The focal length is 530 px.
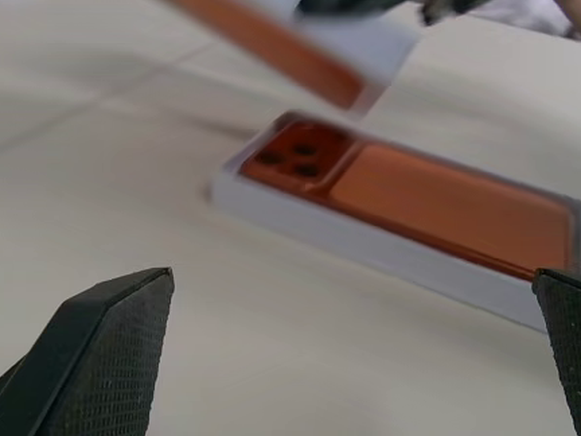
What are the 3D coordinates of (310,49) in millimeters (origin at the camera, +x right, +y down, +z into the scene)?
(10, -80, 254)

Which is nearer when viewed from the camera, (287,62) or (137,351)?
(137,351)

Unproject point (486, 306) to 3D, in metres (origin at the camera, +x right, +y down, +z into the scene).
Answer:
(0.083, 0.037, 0.221)

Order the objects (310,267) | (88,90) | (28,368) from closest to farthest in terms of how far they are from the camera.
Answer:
(28,368)
(310,267)
(88,90)

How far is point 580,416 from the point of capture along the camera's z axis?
8.4cm

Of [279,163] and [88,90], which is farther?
[88,90]

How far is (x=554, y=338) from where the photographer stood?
9.3 centimetres

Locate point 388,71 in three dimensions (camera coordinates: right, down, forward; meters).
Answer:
(0.046, -0.069, 0.252)

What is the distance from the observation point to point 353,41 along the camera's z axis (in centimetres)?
24.5

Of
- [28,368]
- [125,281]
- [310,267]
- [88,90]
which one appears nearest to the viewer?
[28,368]

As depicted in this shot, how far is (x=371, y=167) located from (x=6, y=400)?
0.225 metres

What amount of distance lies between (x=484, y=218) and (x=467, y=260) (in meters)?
0.036

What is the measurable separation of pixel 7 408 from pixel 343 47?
22.0 cm

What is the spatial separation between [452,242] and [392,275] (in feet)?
0.098

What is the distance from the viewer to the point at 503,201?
260mm

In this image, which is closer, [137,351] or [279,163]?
[137,351]

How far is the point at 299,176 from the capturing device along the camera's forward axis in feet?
0.809

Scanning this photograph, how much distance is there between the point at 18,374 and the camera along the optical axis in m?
0.063

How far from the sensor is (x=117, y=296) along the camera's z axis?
0.079 meters

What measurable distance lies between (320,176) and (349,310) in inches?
2.70

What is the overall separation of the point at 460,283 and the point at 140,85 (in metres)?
0.256

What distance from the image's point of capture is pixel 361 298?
0.219 metres

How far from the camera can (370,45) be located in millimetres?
246
